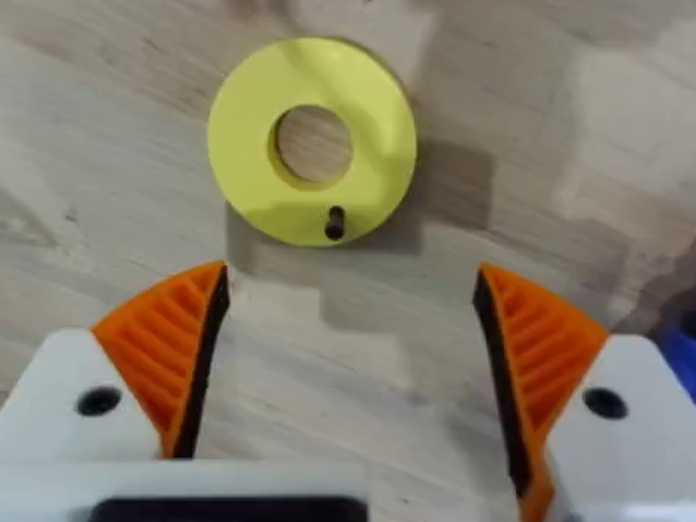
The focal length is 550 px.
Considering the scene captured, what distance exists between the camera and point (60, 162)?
0.261 metres

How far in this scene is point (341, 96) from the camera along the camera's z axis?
0.728 feet

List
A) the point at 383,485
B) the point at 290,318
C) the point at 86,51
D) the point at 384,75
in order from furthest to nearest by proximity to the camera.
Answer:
the point at 383,485 → the point at 290,318 → the point at 86,51 → the point at 384,75

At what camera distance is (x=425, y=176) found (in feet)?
0.816

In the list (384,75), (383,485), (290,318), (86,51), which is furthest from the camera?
(383,485)

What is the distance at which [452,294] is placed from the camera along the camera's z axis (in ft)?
0.892

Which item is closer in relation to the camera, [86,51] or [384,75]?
[384,75]

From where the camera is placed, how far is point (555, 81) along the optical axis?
0.748 ft

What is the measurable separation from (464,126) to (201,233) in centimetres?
13.4

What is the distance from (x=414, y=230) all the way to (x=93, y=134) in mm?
157

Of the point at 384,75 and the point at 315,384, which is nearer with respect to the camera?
the point at 384,75

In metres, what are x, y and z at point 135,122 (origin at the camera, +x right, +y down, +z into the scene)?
(-0.098, -0.064, 0.250)

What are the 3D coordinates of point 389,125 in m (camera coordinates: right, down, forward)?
(0.017, -0.056, 0.225)

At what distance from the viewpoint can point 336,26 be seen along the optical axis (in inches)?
8.90

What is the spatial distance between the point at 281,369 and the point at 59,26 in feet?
0.643

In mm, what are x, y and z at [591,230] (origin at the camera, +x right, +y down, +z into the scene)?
(111, -14, 253)

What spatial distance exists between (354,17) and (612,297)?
6.92 inches

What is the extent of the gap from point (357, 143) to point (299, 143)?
0.030m

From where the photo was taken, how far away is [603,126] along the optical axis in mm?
234

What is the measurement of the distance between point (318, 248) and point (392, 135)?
0.228 feet

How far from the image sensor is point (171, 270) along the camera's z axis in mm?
280

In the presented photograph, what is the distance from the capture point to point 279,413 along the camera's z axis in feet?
1.024

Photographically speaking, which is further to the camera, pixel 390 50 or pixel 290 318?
pixel 290 318
